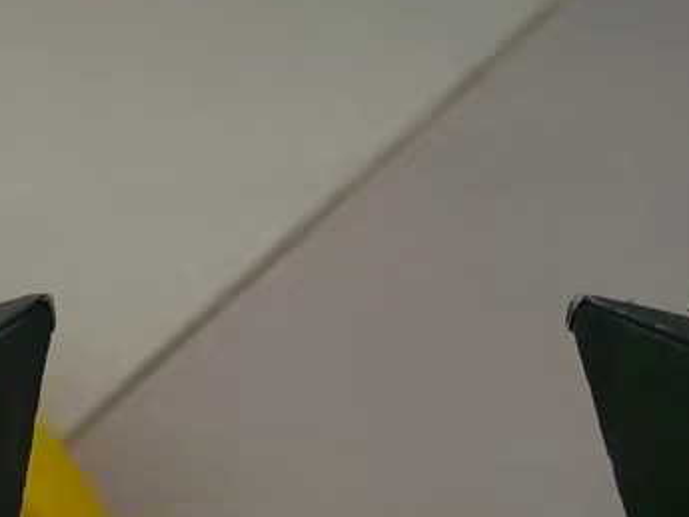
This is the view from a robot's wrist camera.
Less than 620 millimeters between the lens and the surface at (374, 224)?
yes
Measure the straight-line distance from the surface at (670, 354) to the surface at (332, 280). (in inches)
8.6 inches
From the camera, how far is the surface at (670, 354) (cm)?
8.6 centimeters
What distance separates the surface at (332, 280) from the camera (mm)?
300 millimeters
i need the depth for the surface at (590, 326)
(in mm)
103 millimeters
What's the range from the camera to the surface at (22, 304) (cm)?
8.9 centimeters
